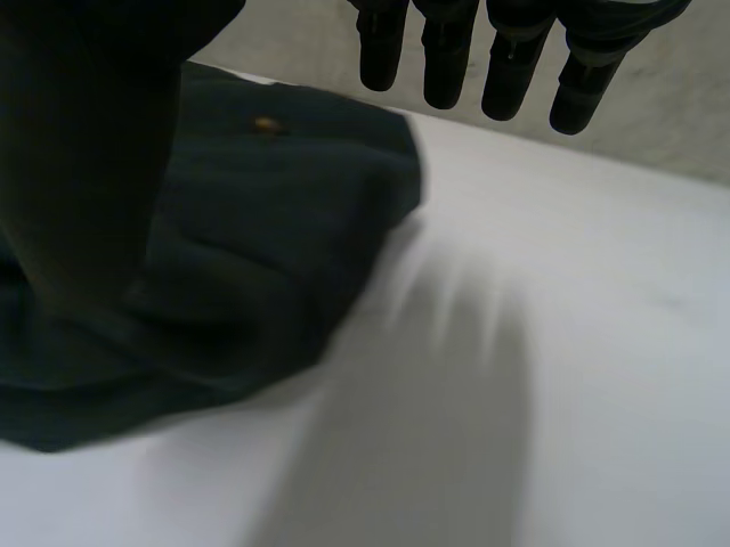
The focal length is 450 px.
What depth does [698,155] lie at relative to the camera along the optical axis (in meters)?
0.566

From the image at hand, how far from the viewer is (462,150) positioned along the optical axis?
48.8cm

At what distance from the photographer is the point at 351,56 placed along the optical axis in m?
0.655

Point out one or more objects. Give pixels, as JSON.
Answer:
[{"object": "garment", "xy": [262, 251]}]

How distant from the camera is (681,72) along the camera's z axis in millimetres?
533

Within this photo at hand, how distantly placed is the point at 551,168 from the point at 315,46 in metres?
0.395

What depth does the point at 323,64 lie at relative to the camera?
673 mm

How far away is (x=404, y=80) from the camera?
0.644 meters

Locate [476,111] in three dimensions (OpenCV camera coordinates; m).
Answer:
(0.162, -0.224, 0.630)

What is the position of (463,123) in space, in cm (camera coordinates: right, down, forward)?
(14.6, -20.9, 64.0)

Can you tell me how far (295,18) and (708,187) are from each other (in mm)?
594

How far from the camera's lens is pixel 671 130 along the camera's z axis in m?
0.563

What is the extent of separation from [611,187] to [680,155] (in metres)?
0.191

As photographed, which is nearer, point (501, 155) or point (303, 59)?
point (501, 155)

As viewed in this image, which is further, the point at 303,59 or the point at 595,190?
the point at 303,59

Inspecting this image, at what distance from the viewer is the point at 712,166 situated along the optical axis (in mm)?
567

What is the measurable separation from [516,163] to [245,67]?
18.58 inches
